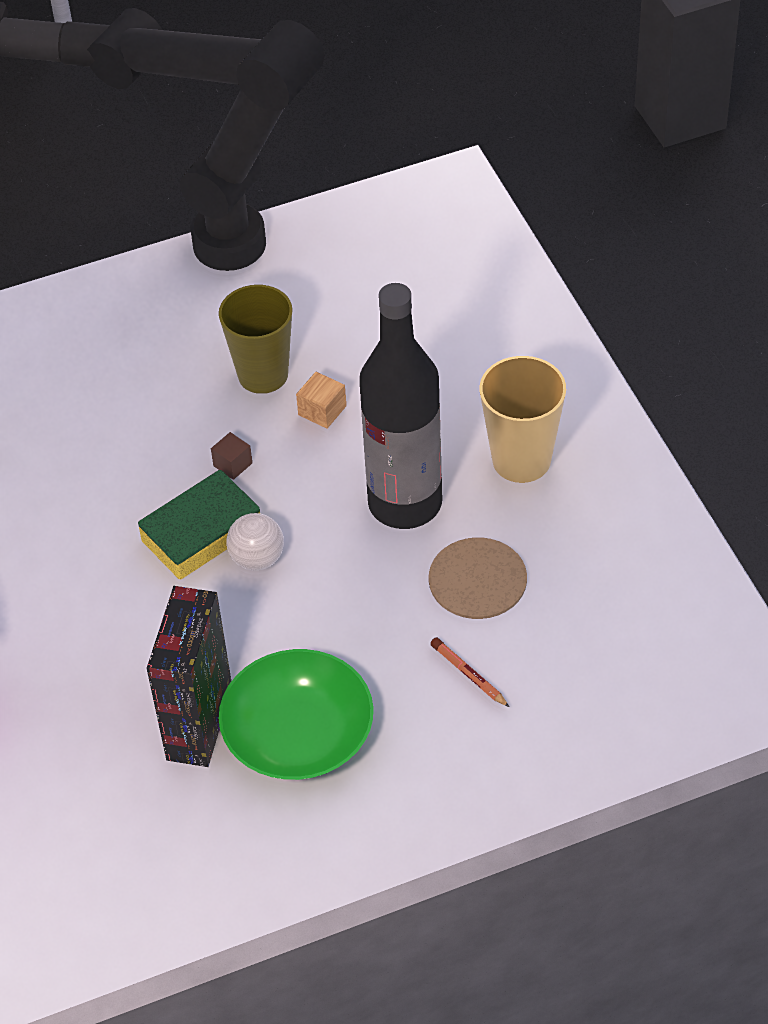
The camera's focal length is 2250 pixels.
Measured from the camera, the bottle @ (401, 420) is 7.0 feet away.
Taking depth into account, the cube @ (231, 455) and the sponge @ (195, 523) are 0.3 feet apart.
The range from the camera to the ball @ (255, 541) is 7.2 feet.
